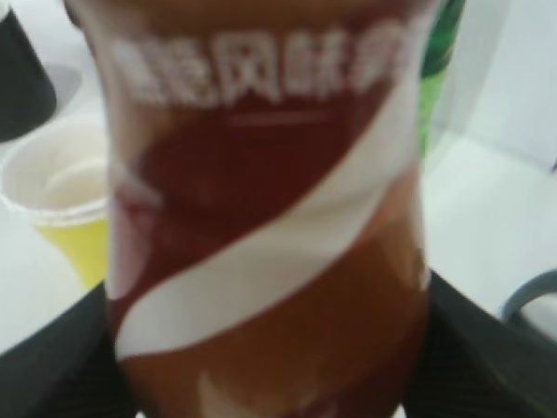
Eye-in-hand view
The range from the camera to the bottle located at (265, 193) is 6.8 cm.
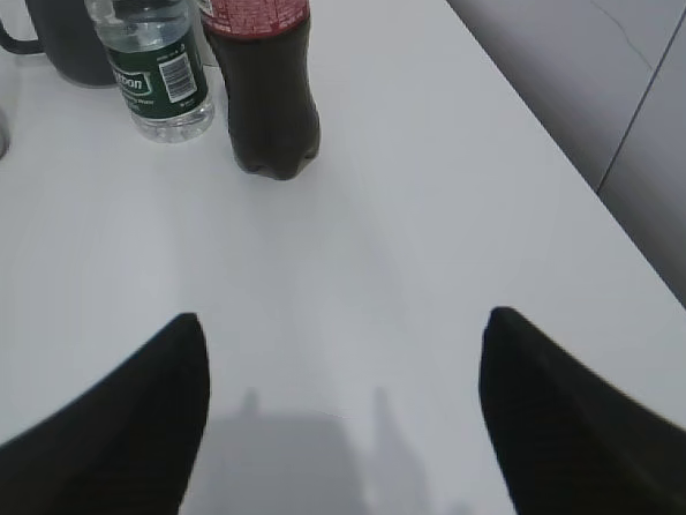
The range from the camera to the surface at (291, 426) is 27.5 cm.
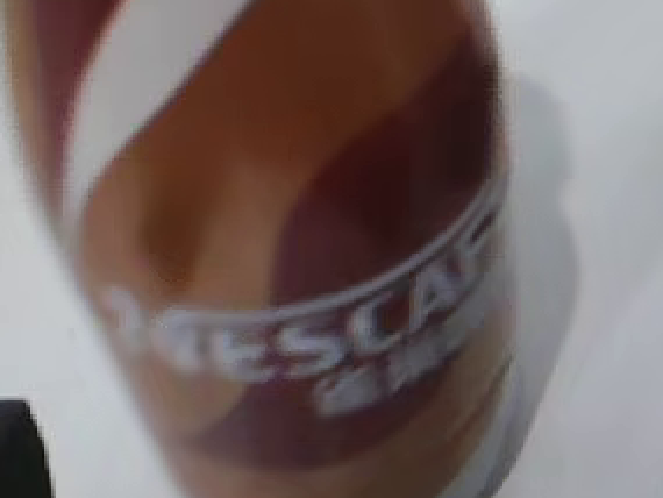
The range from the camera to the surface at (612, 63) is 19.5 cm.
